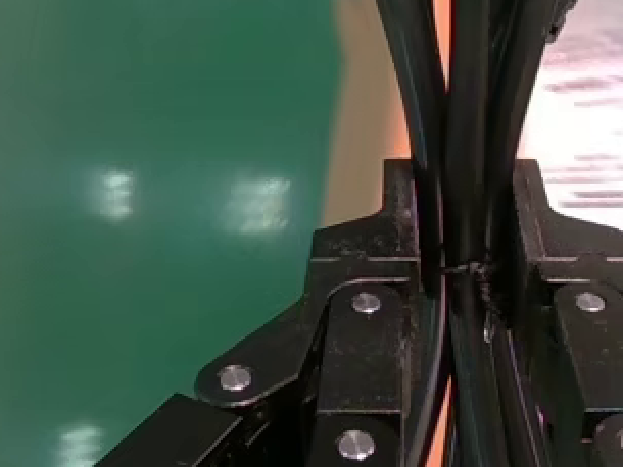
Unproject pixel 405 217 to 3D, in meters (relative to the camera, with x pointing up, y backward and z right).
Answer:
(0.003, -0.144, 0.016)

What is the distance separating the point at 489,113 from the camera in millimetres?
146

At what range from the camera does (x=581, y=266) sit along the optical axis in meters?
0.129

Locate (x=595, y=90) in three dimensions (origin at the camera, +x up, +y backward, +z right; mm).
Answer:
(44, -264, 88)

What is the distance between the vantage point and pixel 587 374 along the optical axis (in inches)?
4.03

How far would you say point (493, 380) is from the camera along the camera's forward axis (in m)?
0.146

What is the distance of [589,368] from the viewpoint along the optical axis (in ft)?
0.340

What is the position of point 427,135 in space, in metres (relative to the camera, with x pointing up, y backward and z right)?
(0.017, -0.149, 0.020)

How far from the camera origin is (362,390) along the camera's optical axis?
10.3 centimetres

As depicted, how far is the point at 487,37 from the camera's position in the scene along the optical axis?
13.8cm

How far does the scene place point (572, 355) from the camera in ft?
0.345

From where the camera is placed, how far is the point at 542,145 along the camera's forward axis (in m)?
0.283
